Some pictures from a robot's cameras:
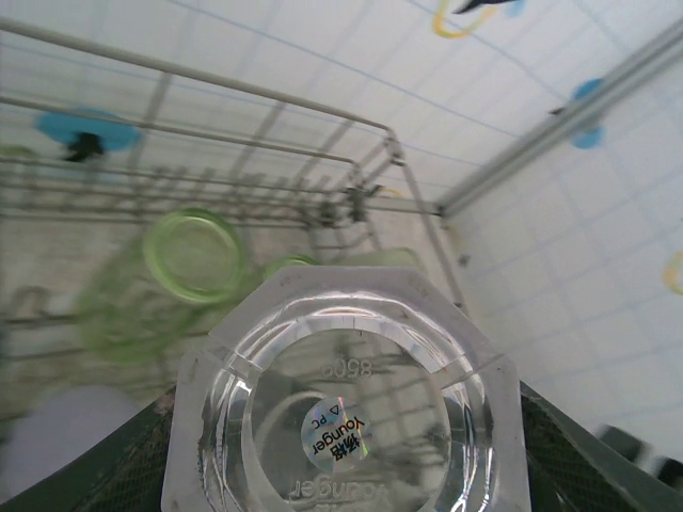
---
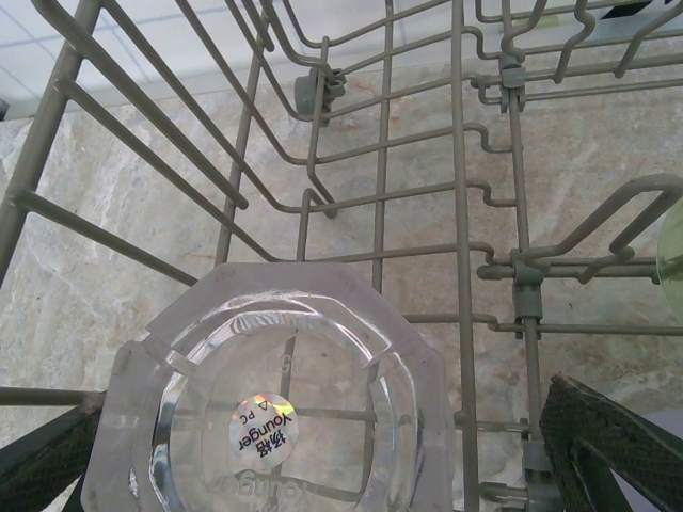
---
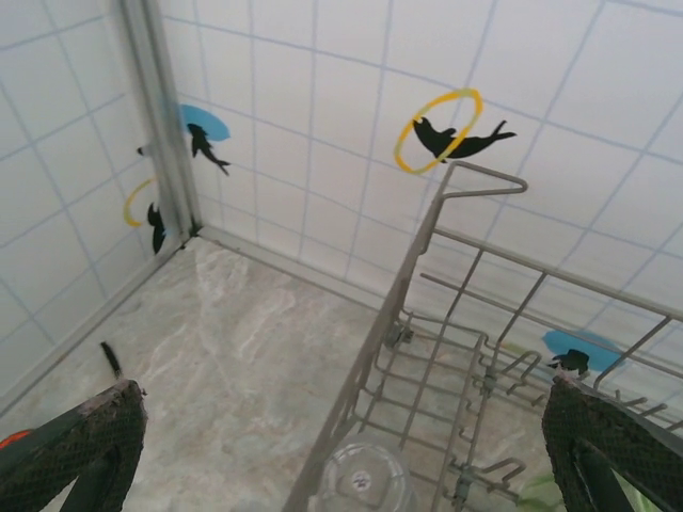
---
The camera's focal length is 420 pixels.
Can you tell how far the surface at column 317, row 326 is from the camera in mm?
520 mm

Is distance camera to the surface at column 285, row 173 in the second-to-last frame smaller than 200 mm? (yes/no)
No

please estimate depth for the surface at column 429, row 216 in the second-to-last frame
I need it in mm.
238 mm

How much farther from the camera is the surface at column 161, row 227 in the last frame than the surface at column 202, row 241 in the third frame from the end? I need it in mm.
362 mm

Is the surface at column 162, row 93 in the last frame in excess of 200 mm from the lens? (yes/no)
Yes

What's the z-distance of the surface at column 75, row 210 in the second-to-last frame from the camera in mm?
313 mm

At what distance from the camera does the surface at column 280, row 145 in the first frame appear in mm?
533 mm

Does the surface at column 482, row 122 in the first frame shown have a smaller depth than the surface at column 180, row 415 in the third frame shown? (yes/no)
No

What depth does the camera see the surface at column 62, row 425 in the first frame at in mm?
309 mm

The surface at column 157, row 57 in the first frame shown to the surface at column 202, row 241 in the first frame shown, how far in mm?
216 mm

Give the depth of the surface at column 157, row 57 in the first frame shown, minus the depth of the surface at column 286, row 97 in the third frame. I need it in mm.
-74 mm

